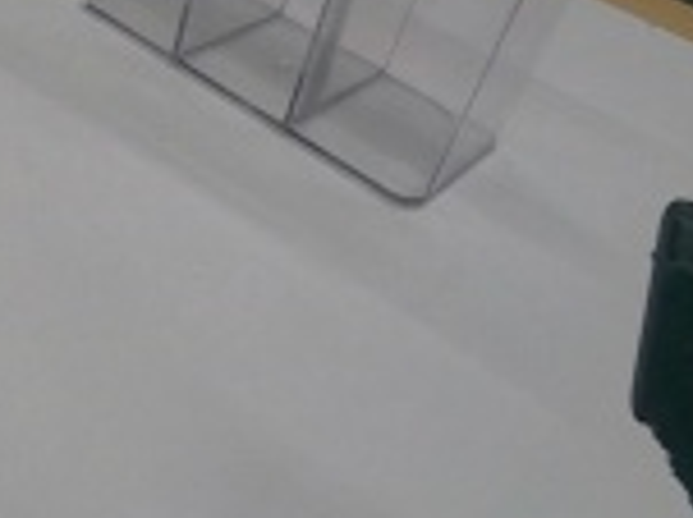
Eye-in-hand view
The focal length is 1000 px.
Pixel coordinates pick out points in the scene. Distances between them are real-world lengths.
how far away is the spot at pixel (52, 497) from the spot at pixel (516, 194)
Round it. Answer in a sentence.
Answer:
The estimated distance from the spot at pixel (52, 497) to the spot at pixel (516, 194) is 0.17 m.
how far away is the spot at pixel (516, 391) from the spot at pixel (103, 304)
Round it. Answer in a sentence.
Answer:
The estimated distance from the spot at pixel (516, 391) to the spot at pixel (103, 304) is 0.09 m.
how far away is the spot at pixel (438, 158) from the spot at pixel (534, 25)
Round it. Answer in a sentence.
Answer:
The estimated distance from the spot at pixel (438, 158) to the spot at pixel (534, 25) is 0.04 m.
The spot at pixel (52, 497) or the spot at pixel (534, 25): which one is farther away from the camera? Answer in a sentence.
Answer:
In terms of distance to the camera, between the spot at pixel (52, 497) and the spot at pixel (534, 25) the larger belongs to the spot at pixel (534, 25).
Estimate depth: the spot at pixel (103, 304). Round it. Answer in a sentence.
Answer:
The camera's distance to the spot at pixel (103, 304) comes out to 0.21 m.
Depth to the spot at pixel (516, 391), please. Round it. Answer in a sentence.
Answer:
In this image, the depth of the spot at pixel (516, 391) is roughly 0.24 m.
